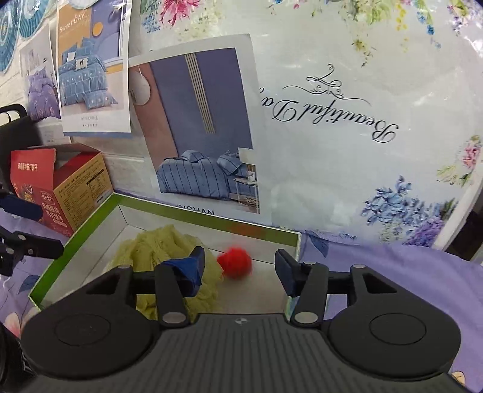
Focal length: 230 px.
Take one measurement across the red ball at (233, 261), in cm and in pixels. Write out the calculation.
True size ~ 4.1 cm
Endpoints: (226, 250), (244, 277)
Size in the image = sqrt((244 - 226)**2 + (277 - 250)**2) = 32 px
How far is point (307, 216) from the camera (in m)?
0.297
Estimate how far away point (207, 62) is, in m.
0.188
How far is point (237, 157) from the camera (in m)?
0.267
